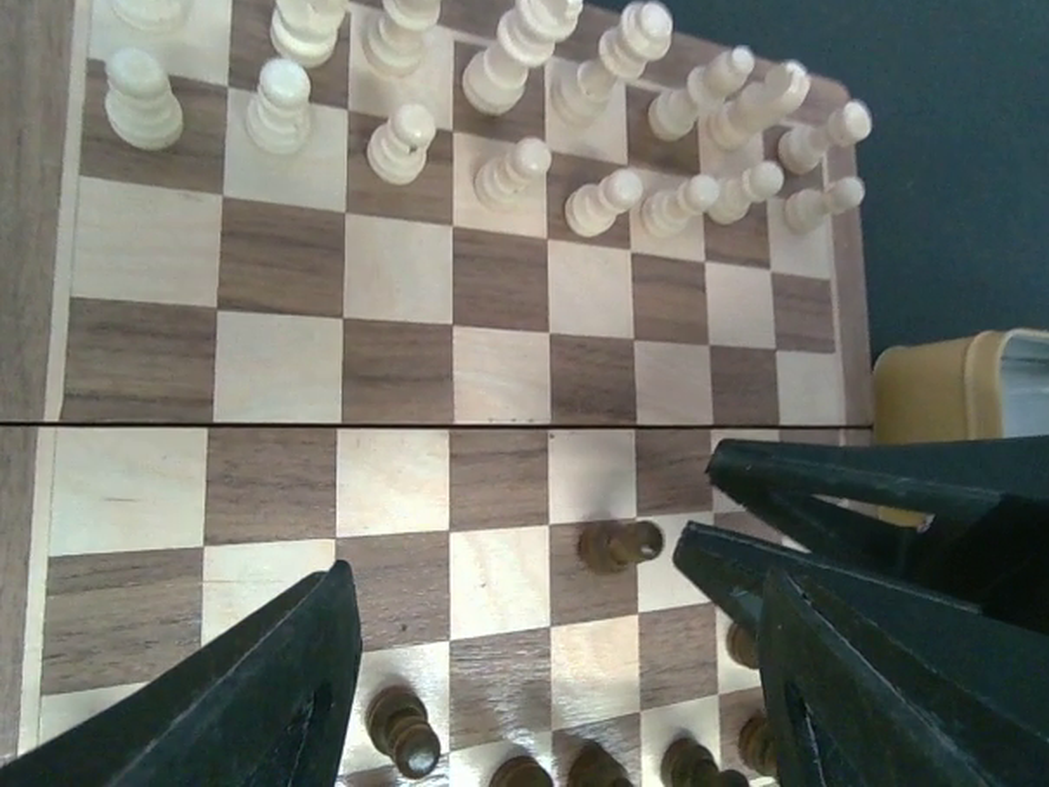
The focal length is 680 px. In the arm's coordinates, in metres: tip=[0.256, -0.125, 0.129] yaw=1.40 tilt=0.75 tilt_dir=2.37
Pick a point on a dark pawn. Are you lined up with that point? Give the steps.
Dark pawn: at (403, 735)
Going straight down, the gripper lands at: (394, 546)
Offset right in the image: about -0.002 m
Offset up in the image: about -0.041 m
Image right, in the arm's axes = (cos(yaw), sin(yaw)) = (cos(1.40), sin(1.40)) = (0.170, 0.985)
Image up, in the arm's axes = (-sin(yaw), cos(yaw)) = (-0.985, 0.170)
Move = offset right * image right + offset up * image up = -0.002 * (0.170, 0.985) + (-0.041) * (-0.985, 0.170) = (0.040, -0.009) m
Goal = tip + move = (0.256, -0.125) + (0.040, -0.009) = (0.296, -0.134) m
Length of the move = sqrt(0.040^2 + (-0.009)^2) = 0.041 m
Lined up (within 0.02 m)? 0.041 >= 0.02, so no
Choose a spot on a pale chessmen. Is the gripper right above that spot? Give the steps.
Pale chessmen: at (541, 19)
Going straight down, the gripper lands at: (394, 546)
Offset right in the image: about 0.019 m
Offset up in the image: about 0.130 m
Image right, in the arm's axes = (cos(yaw), sin(yaw)) = (cos(1.40), sin(1.40)) = (0.170, 0.985)
Image up, in the arm's axes = (-sin(yaw), cos(yaw)) = (-0.985, 0.170)
Move = offset right * image right + offset up * image up = 0.019 * (0.170, 0.985) + 0.130 * (-0.985, 0.170) = (-0.125, 0.041) m
Goal = tip + move = (0.256, -0.125) + (-0.125, 0.041) = (0.131, -0.084) m
Length of the move = sqrt((-0.125)^2 + 0.041^2) = 0.132 m
Lined up (within 0.02 m)? 0.132 >= 0.02, so no
